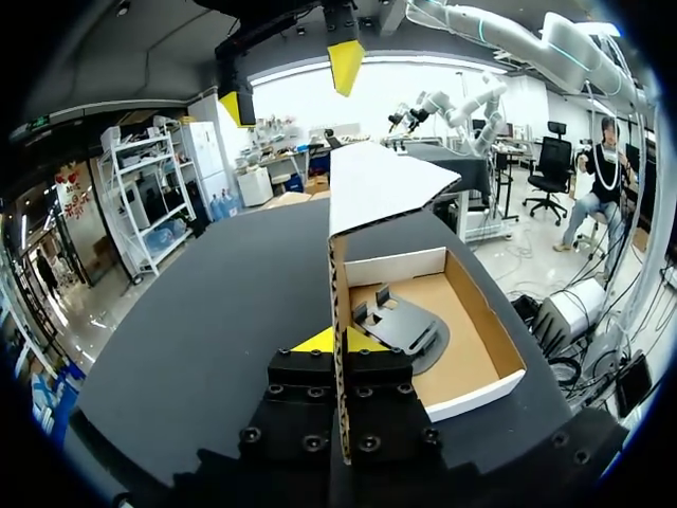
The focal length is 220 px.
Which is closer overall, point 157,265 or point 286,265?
point 286,265

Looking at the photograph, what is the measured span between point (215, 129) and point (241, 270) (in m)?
4.805

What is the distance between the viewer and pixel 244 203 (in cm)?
381.7

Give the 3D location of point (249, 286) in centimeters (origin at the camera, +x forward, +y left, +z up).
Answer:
(34.1, 14.9, -6.2)

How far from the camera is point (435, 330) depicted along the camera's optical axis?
0.635 ft

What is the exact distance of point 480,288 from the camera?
9.65 inches

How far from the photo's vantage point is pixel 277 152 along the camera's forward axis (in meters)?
4.373

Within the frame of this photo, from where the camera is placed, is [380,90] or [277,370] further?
[380,90]

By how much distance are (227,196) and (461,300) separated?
3.963 metres

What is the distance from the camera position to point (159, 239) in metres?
2.364

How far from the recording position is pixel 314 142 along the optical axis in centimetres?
426.6

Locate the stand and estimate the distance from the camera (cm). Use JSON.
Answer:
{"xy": [404, 323], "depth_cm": 20.6}

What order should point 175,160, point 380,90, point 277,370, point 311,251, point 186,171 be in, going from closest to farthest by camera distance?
point 277,370 → point 311,251 → point 175,160 → point 186,171 → point 380,90

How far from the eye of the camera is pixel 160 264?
2.424 meters

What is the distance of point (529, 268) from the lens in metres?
1.245

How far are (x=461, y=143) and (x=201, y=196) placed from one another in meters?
3.925

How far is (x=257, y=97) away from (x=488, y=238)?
511.8 centimetres

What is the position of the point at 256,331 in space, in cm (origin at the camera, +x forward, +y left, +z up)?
(25.0, 10.4, -10.3)
